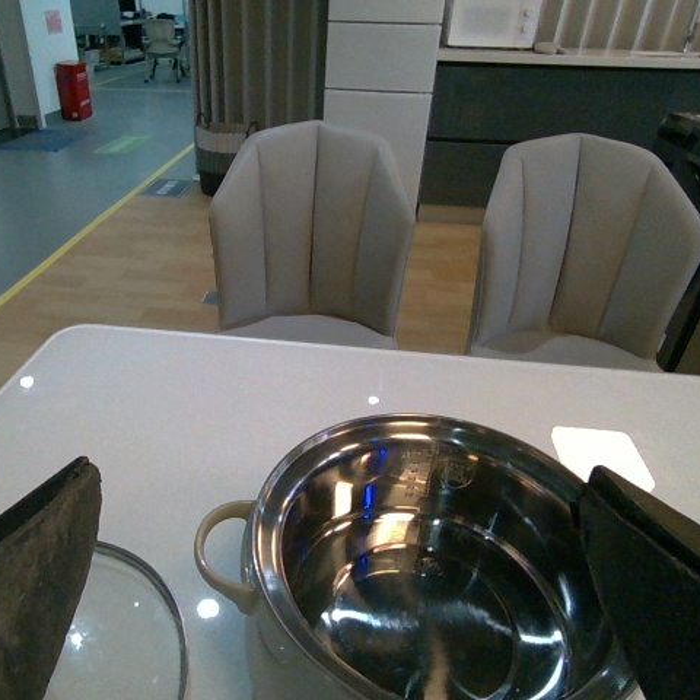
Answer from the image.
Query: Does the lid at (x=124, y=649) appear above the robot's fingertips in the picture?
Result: No.
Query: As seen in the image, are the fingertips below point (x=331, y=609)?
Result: No.
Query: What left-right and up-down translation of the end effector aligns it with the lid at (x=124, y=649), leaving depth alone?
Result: Left 13.0 centimetres / down 34.7 centimetres.
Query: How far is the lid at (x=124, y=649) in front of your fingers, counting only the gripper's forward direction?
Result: 19.7 centimetres.
